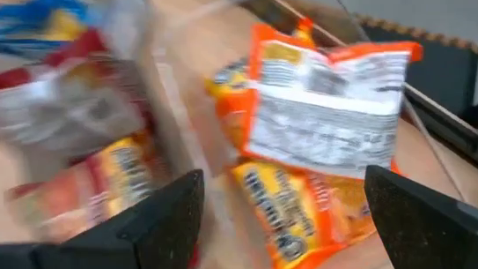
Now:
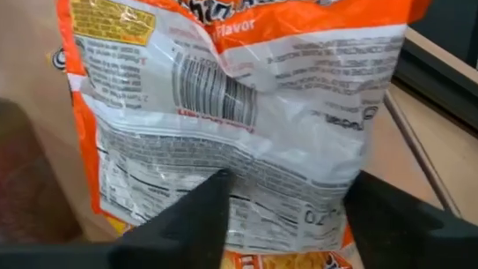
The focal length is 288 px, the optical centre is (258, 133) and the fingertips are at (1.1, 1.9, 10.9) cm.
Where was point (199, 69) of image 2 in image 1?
[321, 74]
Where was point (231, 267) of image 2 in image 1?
[311, 197]
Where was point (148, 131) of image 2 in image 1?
[293, 99]
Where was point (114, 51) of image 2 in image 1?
[284, 64]
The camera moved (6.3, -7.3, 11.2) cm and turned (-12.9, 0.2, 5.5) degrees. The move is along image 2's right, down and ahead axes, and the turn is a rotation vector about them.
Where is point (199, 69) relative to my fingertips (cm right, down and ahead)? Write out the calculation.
Same point in image 1: (321, 74)
Lens distortion: small
Corrected for the turn = (321, 74) rotated by (12.9, -0.2, -5.5) degrees = (315, -4)
Disparity in x = 315 - 199 = 116 px
Pixels from centre = 315 - 258 = 57 px
Depth = (focal length * move right - pixels from centre * move ahead) / disparity = (288 * 6.3 - 57 * 11.2) / 116 = (1814.4 - 638.4) / 116 = 1176 / 116 = 10.1 cm
Right of the camera = (x - centre x) * depth / focal length = (199 - 258) * 10.1 / 288 = -2.1 cm
Down from the camera = (y - centre y) * depth / focal length = (69 - 133) * 10.1 / 288 = -2.2 cm
From the fingertips = (right, down, depth) - fingertips = (-2.1, -2.2, 10.1) - (1.1, 1.9, 10.9) = (-3.2, -4.1, -0.8) cm
If I closed now, would that point be between the fingertips? no
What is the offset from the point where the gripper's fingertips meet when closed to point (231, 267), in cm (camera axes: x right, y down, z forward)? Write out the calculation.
Same point in image 1: (311, 197)
Lens distortion: small
Corrected for the turn = (311, 197) rotated by (12.9, -0.2, -5.5) degrees = (311, 126)
Disparity in y = 126 - 267 = -141 px
Pixels from centre = 126 - 133 = -7 px
Depth = (focal length * move down - pixels from centre * move ahead) / disparity = (288 * (-7.3) - (-7) * 11.2) / (-141) = (-2102.4 - (-78.4)) / (-141) = -2024 / (-141) = 14.4 cm
Right of the camera = (x - centre x) * depth / focal length = (231 - 258) * 14.4 / 288 = -1.4 cm
Down from the camera = (y - centre y) * depth / focal length = (267 - 133) * 14.4 / 288 = 6.7 cm
From the fingertips = (right, down, depth) - fingertips = (-1.4, 6.7, 14.4) - (1.1, 1.9, 10.9) = (-2.5, 4.8, 3.5) cm
If I closed now, would that point be between the fingertips? no
